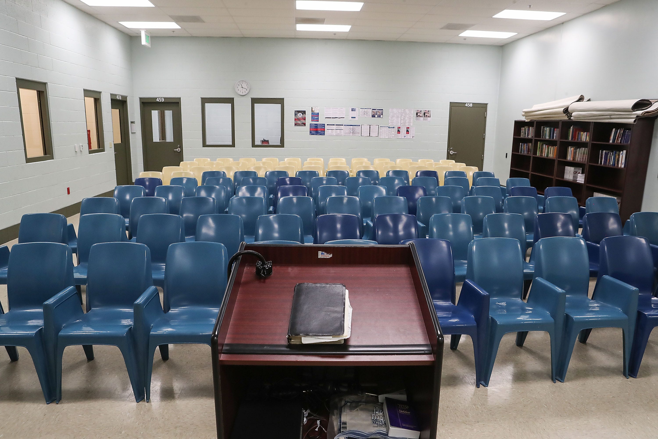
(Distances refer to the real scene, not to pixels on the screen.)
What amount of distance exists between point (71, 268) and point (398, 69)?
383 inches

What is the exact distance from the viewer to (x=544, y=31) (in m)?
9.61

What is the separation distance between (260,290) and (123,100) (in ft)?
33.6

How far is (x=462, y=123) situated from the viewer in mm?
11633

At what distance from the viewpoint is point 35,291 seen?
2963 millimetres

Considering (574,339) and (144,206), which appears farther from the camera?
(144,206)

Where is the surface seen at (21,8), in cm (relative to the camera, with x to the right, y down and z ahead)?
(-447, -307, 643)

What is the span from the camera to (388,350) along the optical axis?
4.55ft

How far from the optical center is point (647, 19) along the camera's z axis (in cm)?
683

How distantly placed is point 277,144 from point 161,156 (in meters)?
2.98

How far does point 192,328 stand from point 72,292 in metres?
0.84

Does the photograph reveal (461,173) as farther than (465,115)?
No

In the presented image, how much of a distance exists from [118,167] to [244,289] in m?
9.91

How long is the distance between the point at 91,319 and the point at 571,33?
9.67 meters

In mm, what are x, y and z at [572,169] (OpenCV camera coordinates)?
(4517, -921, 8188)

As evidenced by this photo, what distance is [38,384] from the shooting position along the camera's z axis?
277 cm

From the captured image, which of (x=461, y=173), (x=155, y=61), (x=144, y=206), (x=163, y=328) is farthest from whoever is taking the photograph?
(x=155, y=61)

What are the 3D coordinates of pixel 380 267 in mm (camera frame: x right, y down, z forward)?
(216, 201, 1843)

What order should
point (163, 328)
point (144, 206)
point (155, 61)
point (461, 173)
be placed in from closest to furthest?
point (163, 328)
point (144, 206)
point (461, 173)
point (155, 61)

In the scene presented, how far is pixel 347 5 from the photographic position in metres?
8.00

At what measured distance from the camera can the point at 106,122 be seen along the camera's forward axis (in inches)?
372

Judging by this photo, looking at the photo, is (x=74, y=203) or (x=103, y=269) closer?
(x=103, y=269)

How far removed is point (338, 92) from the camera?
11.1 meters
